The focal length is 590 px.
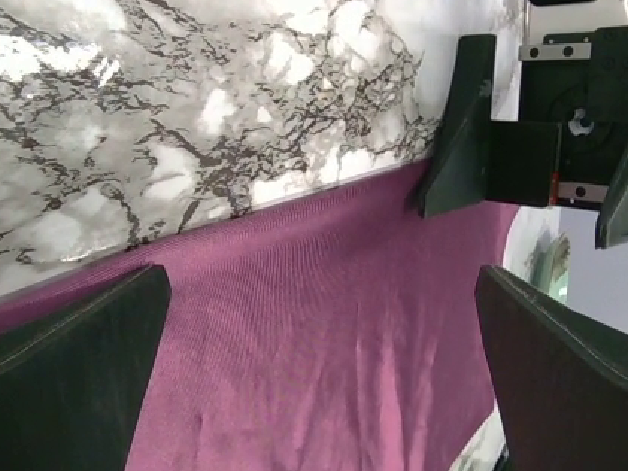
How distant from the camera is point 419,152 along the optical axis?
312mm

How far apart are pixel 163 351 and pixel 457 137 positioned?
213 mm

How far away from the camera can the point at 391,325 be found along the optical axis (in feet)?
1.01

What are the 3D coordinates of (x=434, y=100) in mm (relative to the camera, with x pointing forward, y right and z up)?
(322, 68, 76)

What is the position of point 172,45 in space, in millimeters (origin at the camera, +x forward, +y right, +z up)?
(150, -37, 49)

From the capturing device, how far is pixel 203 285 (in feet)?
0.57

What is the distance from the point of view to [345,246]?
9.81 inches

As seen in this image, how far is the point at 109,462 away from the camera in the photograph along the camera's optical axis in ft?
0.40

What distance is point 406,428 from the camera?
13.74 inches

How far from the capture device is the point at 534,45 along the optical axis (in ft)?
1.08

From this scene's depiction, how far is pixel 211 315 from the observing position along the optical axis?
179 mm

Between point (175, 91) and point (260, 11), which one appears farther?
point (260, 11)

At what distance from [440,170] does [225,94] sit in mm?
165

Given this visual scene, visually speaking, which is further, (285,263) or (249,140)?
(285,263)

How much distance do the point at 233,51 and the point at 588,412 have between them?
0.13 metres

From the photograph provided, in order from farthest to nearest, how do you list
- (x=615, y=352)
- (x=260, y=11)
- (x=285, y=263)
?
(x=285, y=263) → (x=260, y=11) → (x=615, y=352)

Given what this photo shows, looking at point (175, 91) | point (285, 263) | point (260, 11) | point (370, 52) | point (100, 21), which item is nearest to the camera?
point (100, 21)

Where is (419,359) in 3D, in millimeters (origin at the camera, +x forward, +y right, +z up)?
(354, 64, -75)

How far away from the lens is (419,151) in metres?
0.31

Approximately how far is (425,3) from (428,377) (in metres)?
0.23

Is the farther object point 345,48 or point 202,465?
point 345,48

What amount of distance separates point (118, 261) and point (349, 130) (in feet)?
0.41

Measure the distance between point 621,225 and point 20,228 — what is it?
0.23 meters
